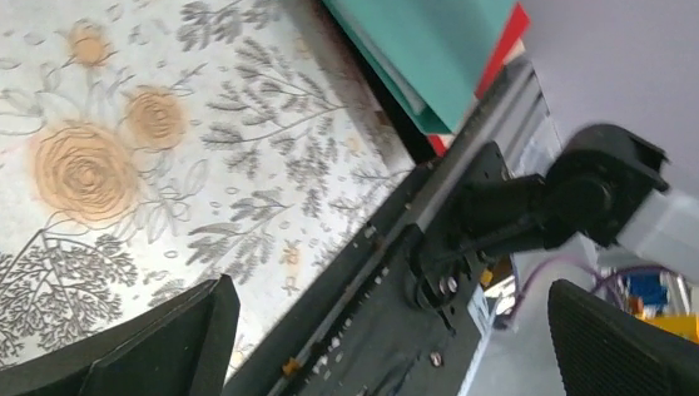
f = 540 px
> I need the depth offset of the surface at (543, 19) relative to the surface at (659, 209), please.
12.2 in
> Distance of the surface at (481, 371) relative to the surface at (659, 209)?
7.4 in
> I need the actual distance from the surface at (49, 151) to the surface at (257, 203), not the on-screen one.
3.9 in
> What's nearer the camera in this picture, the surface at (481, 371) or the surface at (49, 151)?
the surface at (49, 151)
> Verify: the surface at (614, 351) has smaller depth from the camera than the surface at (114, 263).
yep
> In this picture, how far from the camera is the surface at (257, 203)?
11.3 in
